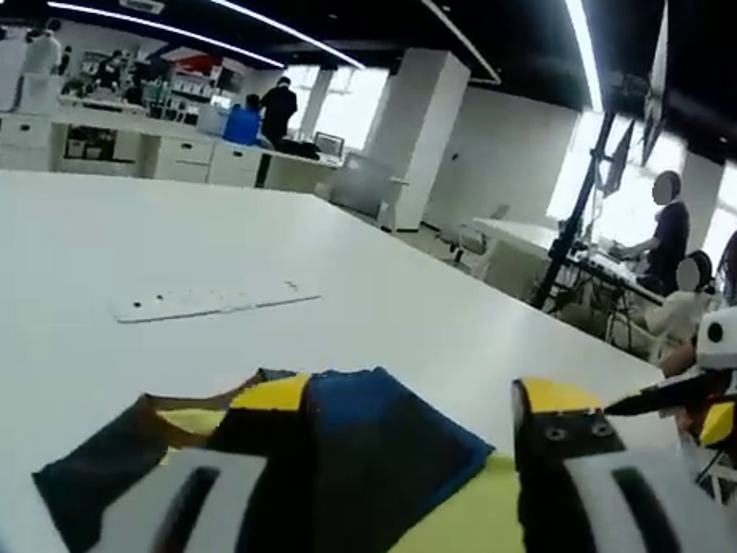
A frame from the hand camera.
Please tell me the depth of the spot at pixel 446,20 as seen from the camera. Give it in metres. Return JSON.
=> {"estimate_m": 2.72}
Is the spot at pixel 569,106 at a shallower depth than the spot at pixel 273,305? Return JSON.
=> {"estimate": false}
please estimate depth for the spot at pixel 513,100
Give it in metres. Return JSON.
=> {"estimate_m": 4.14}
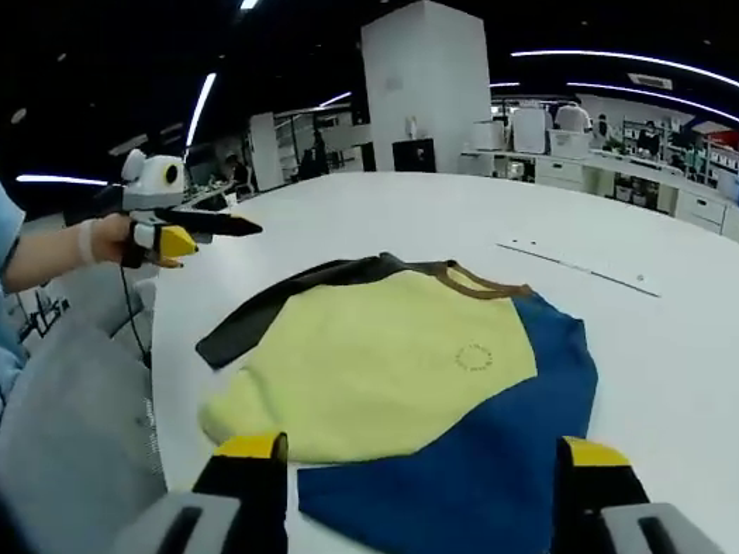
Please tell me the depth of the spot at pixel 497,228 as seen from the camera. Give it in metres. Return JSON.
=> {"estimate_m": 0.55}
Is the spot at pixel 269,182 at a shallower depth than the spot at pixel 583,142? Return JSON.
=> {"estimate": false}
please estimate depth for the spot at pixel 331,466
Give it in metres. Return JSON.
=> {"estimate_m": 0.18}
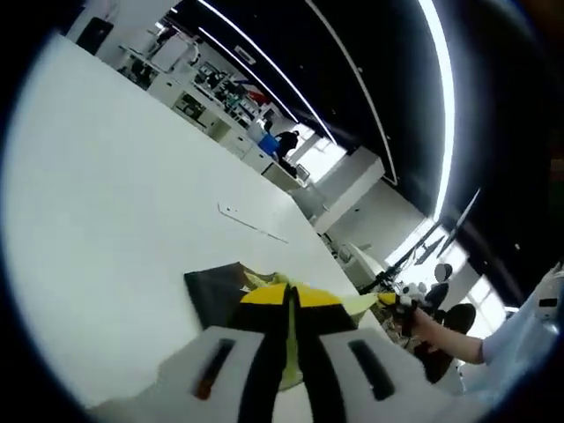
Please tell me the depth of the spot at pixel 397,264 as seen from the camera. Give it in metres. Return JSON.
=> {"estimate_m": 0.96}
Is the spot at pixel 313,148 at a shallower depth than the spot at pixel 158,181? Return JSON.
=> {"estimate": false}
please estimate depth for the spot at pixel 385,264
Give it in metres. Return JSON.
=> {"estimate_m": 4.09}
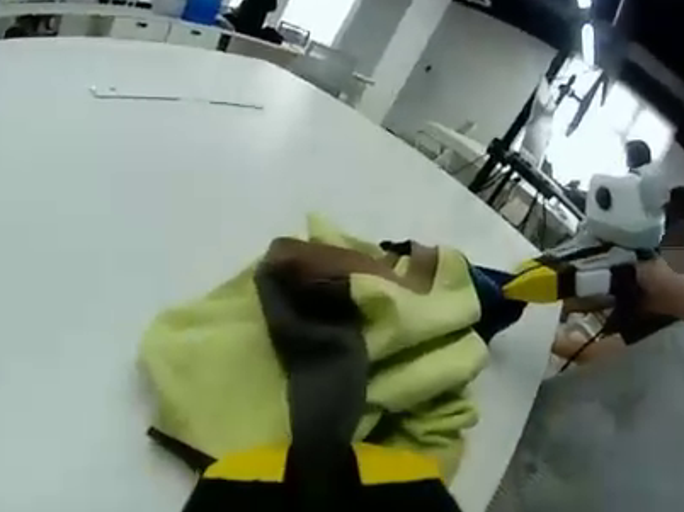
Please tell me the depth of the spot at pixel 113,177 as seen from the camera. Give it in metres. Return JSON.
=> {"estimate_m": 0.24}
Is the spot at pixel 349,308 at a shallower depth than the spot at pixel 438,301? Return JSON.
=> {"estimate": true}
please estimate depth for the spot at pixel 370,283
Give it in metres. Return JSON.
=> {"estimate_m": 0.16}
